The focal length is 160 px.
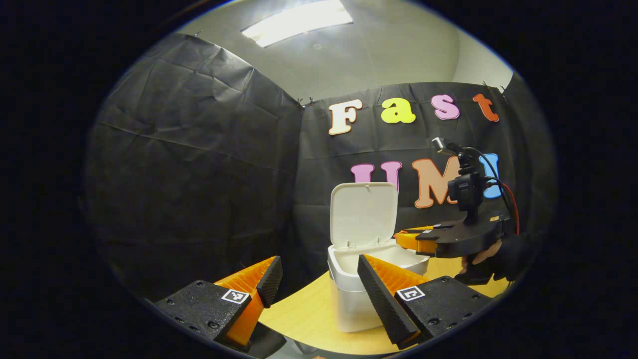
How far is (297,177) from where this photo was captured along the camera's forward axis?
1.146m

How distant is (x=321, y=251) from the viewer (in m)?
0.960

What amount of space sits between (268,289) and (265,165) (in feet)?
2.543

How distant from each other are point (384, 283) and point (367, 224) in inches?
13.88

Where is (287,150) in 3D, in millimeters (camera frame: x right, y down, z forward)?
(-206, -230, 1020)

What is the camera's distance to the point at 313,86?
6.711 feet

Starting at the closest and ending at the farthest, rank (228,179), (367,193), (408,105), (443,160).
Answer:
1. (367,193)
2. (228,179)
3. (443,160)
4. (408,105)

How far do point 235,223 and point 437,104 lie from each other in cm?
137.1

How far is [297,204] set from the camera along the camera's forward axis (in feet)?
3.610

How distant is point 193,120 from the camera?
0.394 m

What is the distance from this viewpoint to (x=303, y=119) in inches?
48.45

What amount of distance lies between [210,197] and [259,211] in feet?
0.950

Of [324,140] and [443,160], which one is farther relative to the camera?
[324,140]

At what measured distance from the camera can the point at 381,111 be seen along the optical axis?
0.913 metres

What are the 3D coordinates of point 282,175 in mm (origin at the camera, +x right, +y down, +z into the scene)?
(-222, -35, 954)

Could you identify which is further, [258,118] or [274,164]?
[274,164]

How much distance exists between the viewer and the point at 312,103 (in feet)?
4.021

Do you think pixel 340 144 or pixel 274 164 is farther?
pixel 340 144

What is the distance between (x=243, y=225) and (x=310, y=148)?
77.3 centimetres

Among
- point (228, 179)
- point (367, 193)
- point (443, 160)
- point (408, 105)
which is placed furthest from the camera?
point (408, 105)

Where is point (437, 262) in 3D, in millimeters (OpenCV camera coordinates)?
(583, 456, 507)

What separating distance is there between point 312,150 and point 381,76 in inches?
64.91

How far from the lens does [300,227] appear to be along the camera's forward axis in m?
1.053
